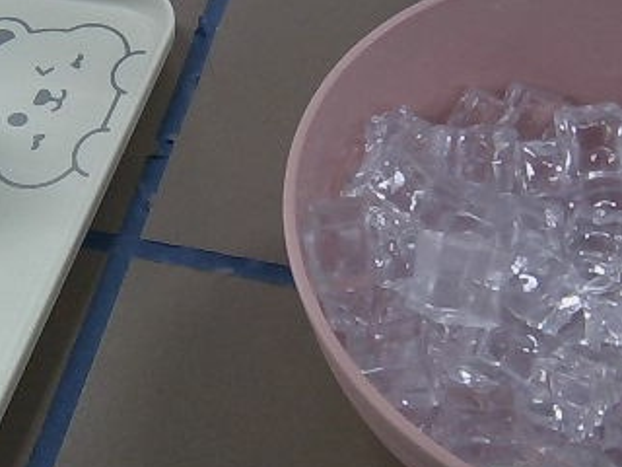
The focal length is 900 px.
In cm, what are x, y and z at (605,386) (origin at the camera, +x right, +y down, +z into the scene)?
(8.6, 4.5, 27.2)

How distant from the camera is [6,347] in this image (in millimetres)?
343

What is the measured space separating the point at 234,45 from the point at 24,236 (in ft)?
0.46

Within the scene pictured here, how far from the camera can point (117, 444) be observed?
12.70 inches

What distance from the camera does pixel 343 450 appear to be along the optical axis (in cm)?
32.3

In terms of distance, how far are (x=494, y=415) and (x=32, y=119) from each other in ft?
0.84

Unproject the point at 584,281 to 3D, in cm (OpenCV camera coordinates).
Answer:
(8.4, 1.5, 28.8)

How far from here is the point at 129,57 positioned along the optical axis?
434 millimetres

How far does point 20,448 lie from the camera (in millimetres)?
320

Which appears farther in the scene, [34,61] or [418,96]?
[34,61]

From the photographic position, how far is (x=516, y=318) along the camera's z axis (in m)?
0.28

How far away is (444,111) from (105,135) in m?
0.15

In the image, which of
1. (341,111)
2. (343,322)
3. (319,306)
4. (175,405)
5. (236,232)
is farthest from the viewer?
(236,232)

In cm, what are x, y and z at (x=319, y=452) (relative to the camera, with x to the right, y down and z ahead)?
(0.3, 7.9, 32.2)

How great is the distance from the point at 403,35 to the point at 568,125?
6.9 centimetres

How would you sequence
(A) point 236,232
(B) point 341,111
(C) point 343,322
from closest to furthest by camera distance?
(C) point 343,322, (B) point 341,111, (A) point 236,232

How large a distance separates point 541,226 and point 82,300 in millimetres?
178

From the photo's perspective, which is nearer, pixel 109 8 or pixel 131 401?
pixel 131 401

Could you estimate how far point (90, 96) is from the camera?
0.42 m

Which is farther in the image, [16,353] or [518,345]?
[16,353]

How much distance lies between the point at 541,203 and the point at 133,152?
0.18 metres

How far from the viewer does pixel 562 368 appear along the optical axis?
272mm

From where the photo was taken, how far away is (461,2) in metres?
0.32
